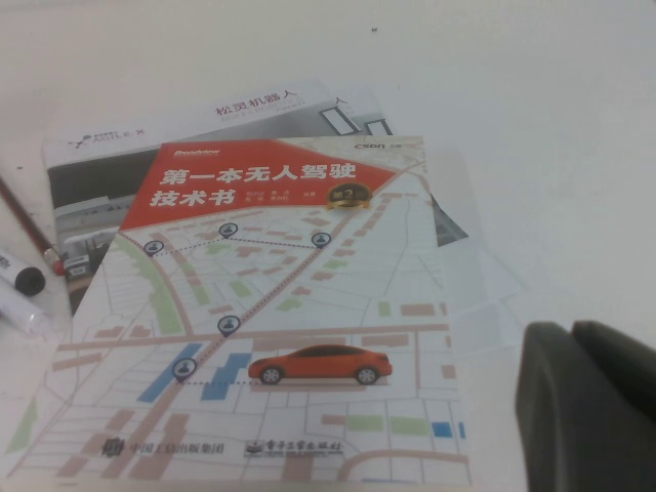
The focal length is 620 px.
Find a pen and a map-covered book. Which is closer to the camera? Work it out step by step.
Pen: pixel (51, 256), depth ≈ 36.8 cm
Map-covered book: pixel (260, 335), depth ≈ 28.7 cm
Depths: 28.7 < 36.8
Closer to the camera: map-covered book
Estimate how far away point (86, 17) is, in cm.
69.7
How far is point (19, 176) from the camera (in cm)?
44.6
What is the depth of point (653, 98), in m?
0.46
